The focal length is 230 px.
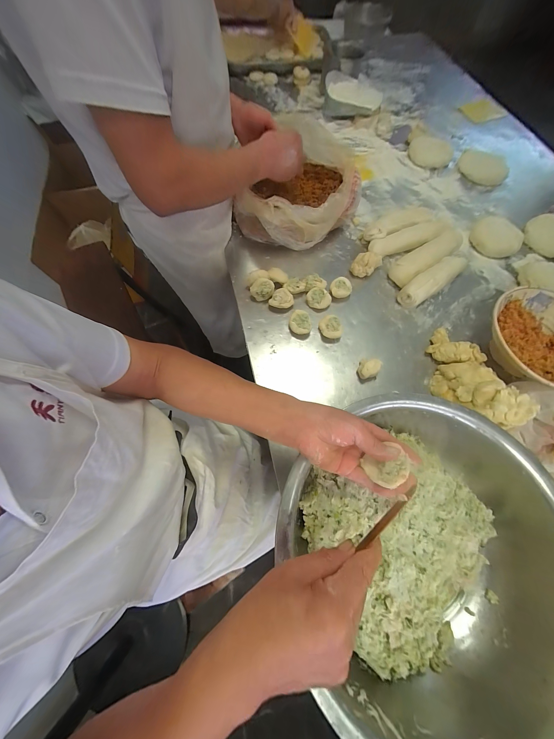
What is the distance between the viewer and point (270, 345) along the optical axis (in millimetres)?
505

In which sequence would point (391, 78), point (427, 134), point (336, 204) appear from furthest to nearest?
point (391, 78) > point (427, 134) > point (336, 204)

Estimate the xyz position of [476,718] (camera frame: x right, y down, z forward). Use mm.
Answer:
(220, 385, 257)

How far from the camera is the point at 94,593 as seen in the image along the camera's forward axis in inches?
7.76

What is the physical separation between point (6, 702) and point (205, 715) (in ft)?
0.422

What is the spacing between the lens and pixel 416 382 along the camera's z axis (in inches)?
19.06

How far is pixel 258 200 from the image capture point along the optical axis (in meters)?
0.547

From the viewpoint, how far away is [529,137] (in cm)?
76.0

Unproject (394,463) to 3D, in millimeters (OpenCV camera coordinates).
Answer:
(140, 113, 278)

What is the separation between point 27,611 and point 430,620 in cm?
41.5

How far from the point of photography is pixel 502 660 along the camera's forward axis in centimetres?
29.1

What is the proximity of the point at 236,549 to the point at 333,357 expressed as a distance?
0.411 metres

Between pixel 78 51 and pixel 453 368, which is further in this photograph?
pixel 453 368

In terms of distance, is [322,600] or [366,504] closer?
[322,600]

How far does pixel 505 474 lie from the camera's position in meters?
0.391

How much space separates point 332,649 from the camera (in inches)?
6.60

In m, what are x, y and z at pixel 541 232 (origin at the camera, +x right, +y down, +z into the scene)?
(0.659, -0.341, 0.580)

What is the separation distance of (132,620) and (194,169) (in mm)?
1407

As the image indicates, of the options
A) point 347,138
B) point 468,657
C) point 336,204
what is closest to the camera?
point 468,657

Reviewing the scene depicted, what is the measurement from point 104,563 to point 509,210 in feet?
3.704

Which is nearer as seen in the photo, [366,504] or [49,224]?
[366,504]

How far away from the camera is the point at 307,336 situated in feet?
1.701

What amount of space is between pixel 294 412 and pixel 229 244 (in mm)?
536
